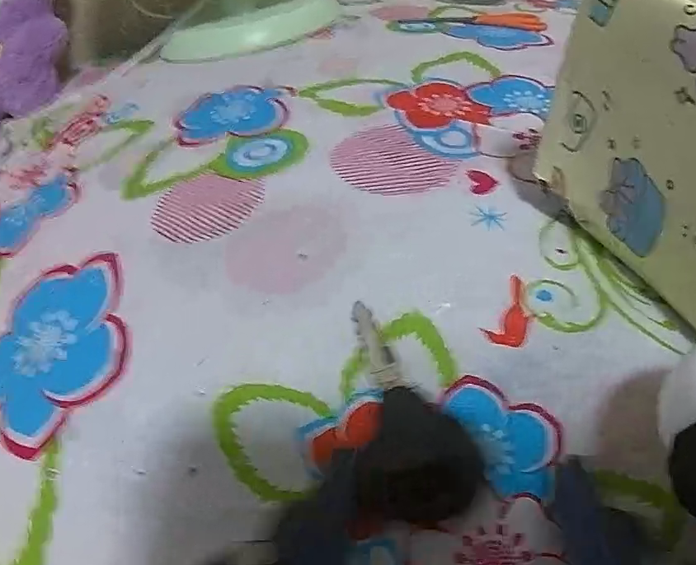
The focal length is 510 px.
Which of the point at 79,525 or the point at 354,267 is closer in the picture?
the point at 79,525

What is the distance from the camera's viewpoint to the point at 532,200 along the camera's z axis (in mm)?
197

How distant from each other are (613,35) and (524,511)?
5.44 inches

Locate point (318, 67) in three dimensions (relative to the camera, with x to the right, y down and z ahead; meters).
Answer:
(-0.026, -0.148, 0.331)

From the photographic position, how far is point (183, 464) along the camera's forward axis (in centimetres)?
13.3

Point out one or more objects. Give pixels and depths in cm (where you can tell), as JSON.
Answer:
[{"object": "purple plush toy", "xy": [5, 11]}, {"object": "black-headed key", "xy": [409, 463], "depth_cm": 10.9}, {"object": "flowered tablecloth", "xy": [136, 481], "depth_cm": 13.1}]

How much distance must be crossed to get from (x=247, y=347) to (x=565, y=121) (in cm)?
13.2

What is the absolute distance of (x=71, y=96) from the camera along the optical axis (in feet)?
1.29

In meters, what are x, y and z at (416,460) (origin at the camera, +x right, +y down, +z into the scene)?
(0.015, 0.040, 0.110)

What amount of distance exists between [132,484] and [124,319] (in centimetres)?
6.8

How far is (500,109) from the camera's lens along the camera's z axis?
0.26m

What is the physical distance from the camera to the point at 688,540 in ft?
0.31

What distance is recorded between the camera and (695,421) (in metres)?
0.08

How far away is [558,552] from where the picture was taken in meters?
0.10

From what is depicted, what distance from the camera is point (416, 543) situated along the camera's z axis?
109mm

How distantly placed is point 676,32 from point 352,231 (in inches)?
5.22

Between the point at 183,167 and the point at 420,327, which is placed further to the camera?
the point at 183,167

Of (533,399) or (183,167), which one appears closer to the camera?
(533,399)
